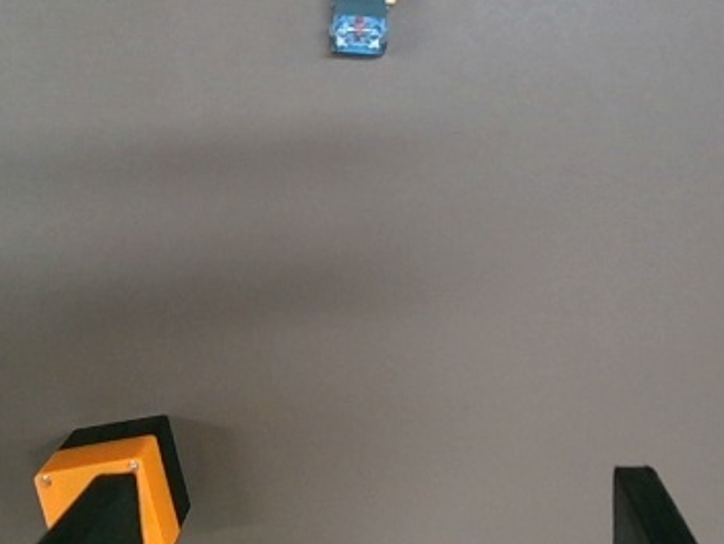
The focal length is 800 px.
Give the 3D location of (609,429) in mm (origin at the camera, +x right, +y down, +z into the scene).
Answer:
(185, 117, 596)

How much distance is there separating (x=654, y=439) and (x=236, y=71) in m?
0.404

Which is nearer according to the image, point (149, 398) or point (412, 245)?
point (412, 245)

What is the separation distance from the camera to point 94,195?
56.6 centimetres

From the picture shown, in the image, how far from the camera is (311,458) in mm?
615

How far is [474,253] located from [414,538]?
229 millimetres

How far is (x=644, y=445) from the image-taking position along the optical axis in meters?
0.599

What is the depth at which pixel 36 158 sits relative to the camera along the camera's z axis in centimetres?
56.0

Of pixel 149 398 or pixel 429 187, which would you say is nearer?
pixel 429 187

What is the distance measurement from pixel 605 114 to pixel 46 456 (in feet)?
1.553

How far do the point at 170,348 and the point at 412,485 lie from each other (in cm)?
20.5

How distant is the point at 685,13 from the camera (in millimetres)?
507

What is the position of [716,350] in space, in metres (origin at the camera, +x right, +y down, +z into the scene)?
(0.260, 0.058, 0.574)

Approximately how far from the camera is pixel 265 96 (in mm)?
540

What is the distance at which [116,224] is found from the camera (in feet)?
1.872

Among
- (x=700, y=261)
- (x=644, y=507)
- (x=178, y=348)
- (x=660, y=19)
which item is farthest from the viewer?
(x=178, y=348)

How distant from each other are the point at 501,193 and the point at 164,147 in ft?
0.766

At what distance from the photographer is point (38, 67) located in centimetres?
54.2

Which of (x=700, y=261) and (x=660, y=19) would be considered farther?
(x=700, y=261)

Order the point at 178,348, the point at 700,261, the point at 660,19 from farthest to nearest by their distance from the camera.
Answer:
the point at 178,348, the point at 700,261, the point at 660,19

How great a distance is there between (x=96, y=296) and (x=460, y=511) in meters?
0.311

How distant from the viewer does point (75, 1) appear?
1.733ft

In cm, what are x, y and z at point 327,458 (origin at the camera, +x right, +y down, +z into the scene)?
(-2.4, 13.7, 61.4)
